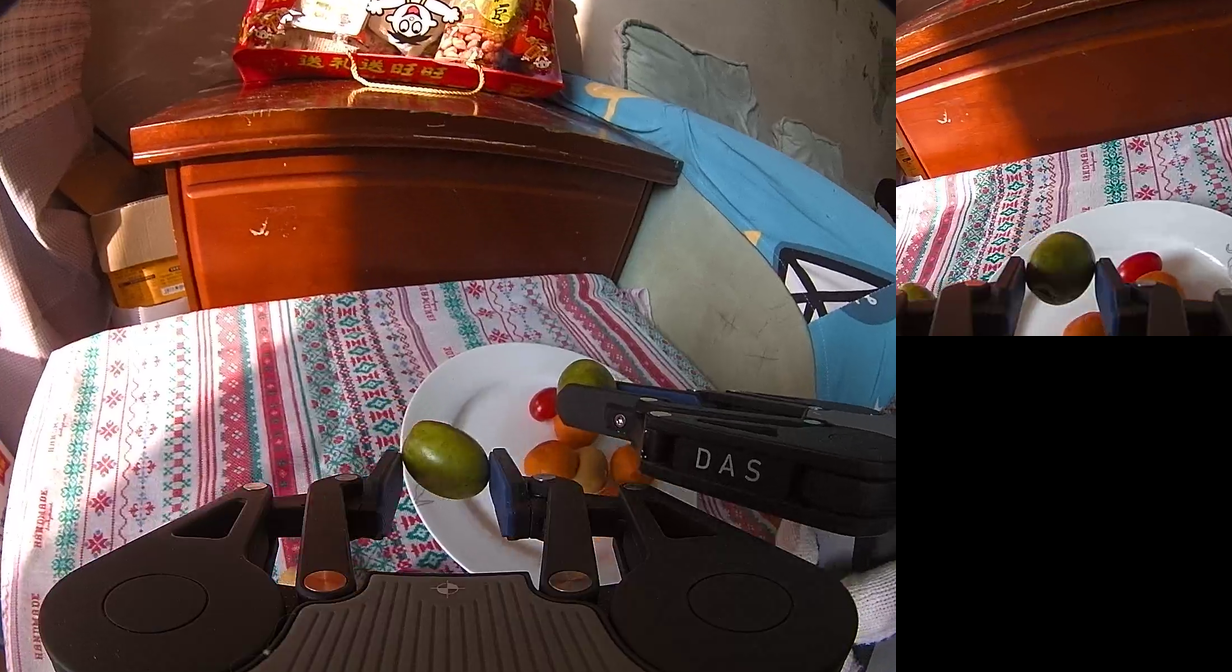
Tell me how far into the scene the red tomato at <1138, 265> sits, measured from the camera. Give it in centimeters.
Answer:
Depth: 22.2 centimetres.
How far off is pixel <925, 30> from the red tomato at <1138, 265> (centimeters)?
Answer:
Best guess: 25.7 centimetres.
How far into the scene is pixel <907, 120>, counting from the camera (centimeters)?
Answer:
It's about 38.7 centimetres away.
Work out whether pixel <1068, 145> or pixel <1129, 47> is the more distant one.
Answer:
Pixel <1068, 145>.
